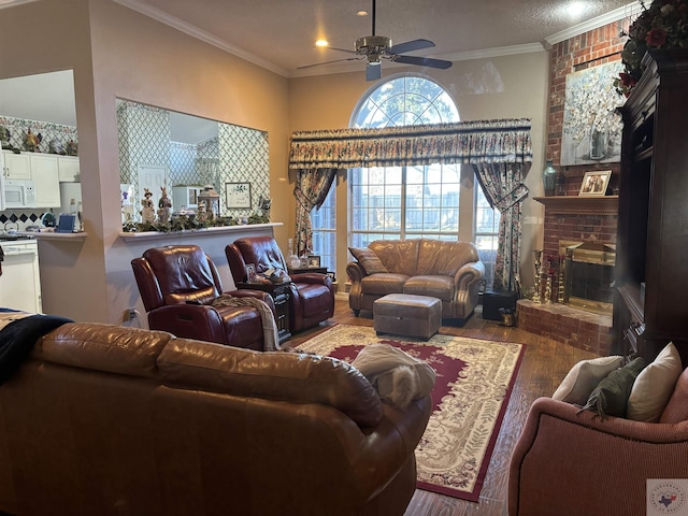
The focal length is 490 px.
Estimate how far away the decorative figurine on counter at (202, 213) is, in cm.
565.4
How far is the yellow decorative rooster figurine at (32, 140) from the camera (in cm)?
714.6
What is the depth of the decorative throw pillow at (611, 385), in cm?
188.1
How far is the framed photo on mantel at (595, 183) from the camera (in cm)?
511.7
